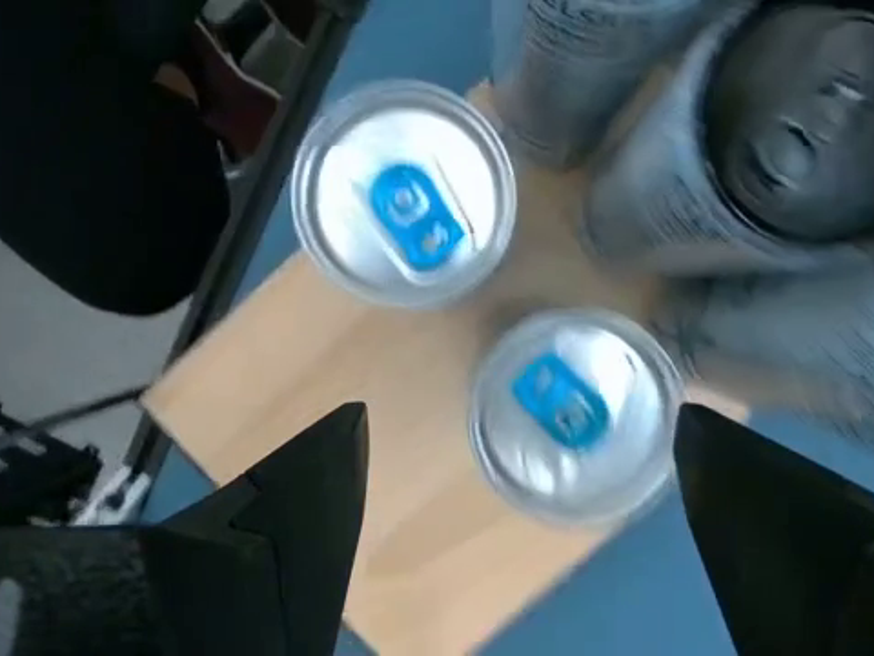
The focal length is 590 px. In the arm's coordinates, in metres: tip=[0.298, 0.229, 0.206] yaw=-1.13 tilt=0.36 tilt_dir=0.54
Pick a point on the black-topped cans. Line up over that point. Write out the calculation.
Black-topped cans: at (833, 126)
Going straight down, the gripper lands at: (514, 368)
Offset right in the picture ≈ 0.057 m
Offset up in the picture ≈ 0.057 m
Picture right, in the arm's axes = (cos(yaw), sin(yaw)) = (cos(-1.13), sin(-1.13)) = (0.427, -0.904)
Picture up, in the arm's axes = (-sin(yaw), cos(yaw)) = (0.904, 0.427)
Move = offset right × picture right + offset up × picture up = 0.057 × (0.427, -0.904) + 0.057 × (0.904, 0.427) = (0.076, -0.027) m
Target = tip + move = (0.298, 0.229) + (0.076, -0.027) = (0.374, 0.202) m
Distance to move = √(0.076² + (-0.027)²) = 0.081 m
Lined up before the move (within 0.02 m)? 0.081 ≥ 0.02, so no
